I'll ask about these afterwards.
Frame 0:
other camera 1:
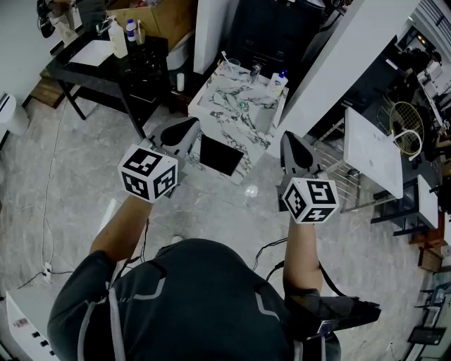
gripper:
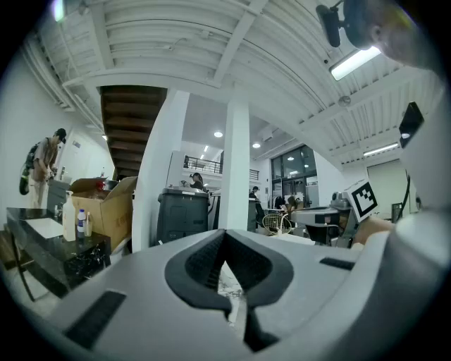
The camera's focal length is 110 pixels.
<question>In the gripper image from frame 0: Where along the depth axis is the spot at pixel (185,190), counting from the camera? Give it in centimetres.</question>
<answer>It's roughly 105.2 cm from the lens.</answer>
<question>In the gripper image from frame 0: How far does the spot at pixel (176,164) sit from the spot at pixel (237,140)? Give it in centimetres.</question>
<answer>Around 152.8 cm.</answer>
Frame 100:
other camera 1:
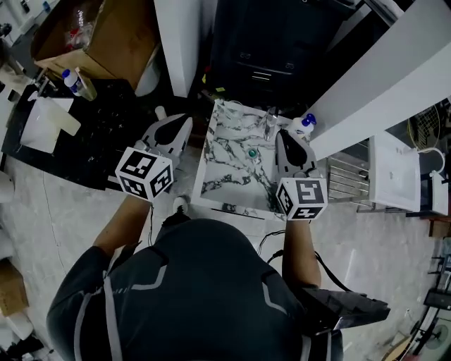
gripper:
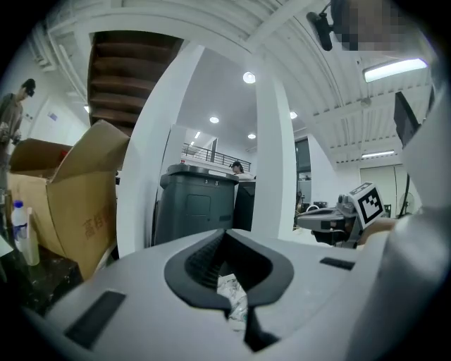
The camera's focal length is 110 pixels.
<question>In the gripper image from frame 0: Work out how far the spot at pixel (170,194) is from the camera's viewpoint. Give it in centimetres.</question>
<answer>That's 101.7 cm.</answer>
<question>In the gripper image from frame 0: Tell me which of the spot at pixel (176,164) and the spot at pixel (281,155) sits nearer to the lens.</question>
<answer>The spot at pixel (176,164) is the nearer one.</answer>
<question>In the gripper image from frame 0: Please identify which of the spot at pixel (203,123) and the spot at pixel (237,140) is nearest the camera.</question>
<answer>Closer: the spot at pixel (237,140)</answer>
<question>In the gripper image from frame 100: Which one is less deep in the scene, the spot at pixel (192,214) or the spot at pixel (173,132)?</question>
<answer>I'd say the spot at pixel (192,214).</answer>
